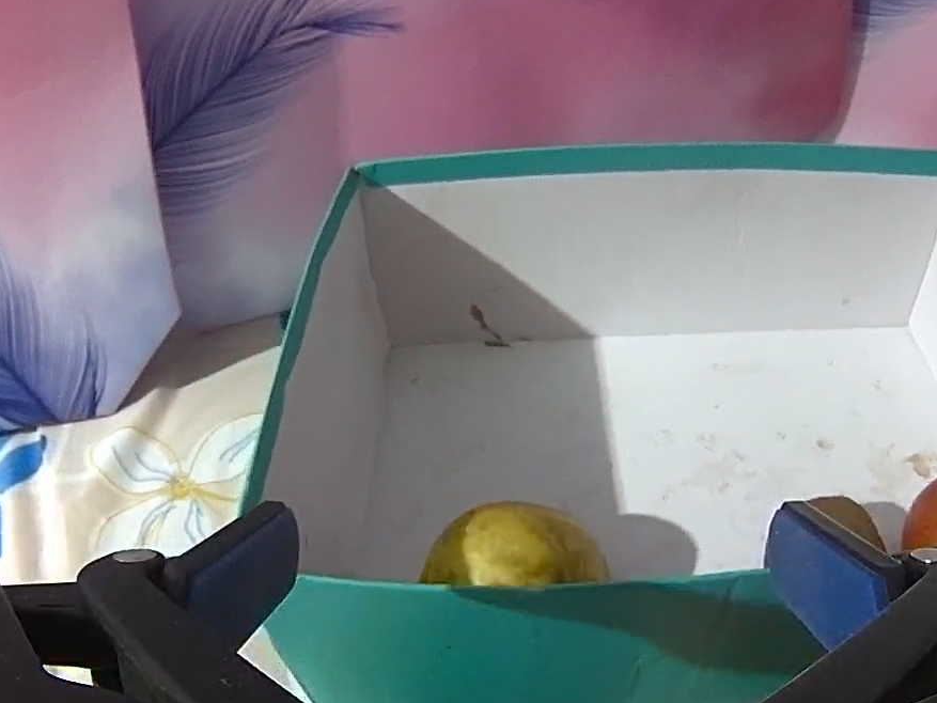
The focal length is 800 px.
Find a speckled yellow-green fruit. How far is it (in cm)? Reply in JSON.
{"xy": [501, 544], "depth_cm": 24.7}
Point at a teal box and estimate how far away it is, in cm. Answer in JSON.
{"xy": [661, 346], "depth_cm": 39.1}
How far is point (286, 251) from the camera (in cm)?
40.7
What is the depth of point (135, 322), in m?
0.354
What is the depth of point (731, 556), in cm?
29.8
